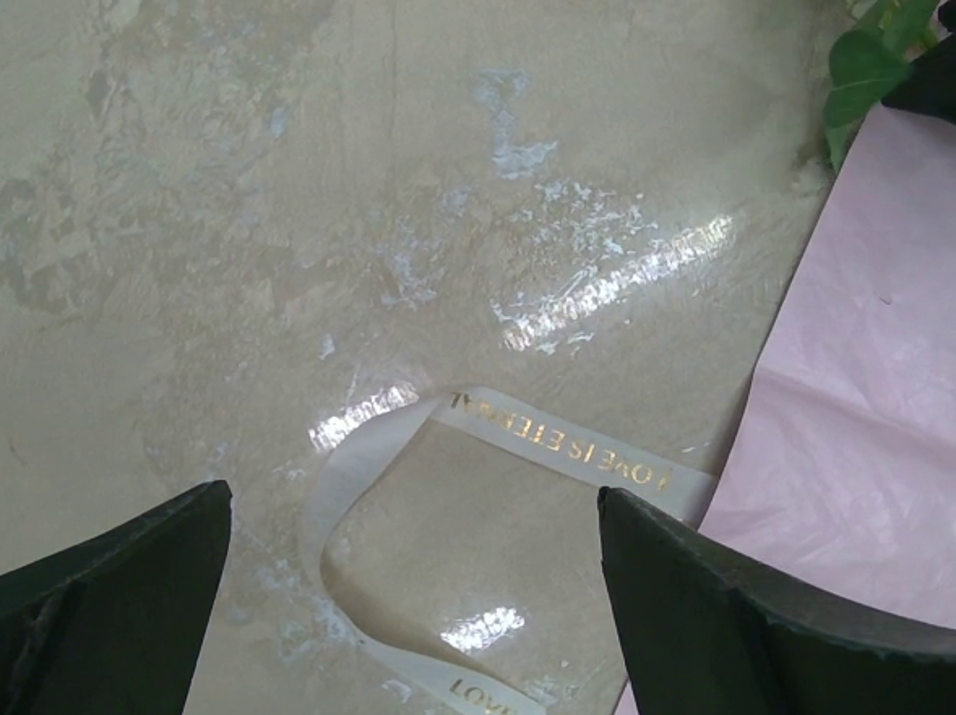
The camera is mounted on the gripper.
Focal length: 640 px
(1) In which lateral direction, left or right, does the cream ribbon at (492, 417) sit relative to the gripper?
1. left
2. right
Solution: 2. right
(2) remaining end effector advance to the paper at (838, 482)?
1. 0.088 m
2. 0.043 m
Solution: 1. 0.088 m
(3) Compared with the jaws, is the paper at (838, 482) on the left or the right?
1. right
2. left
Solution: 1. right
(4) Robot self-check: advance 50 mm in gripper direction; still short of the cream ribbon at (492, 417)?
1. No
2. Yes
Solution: 2. Yes
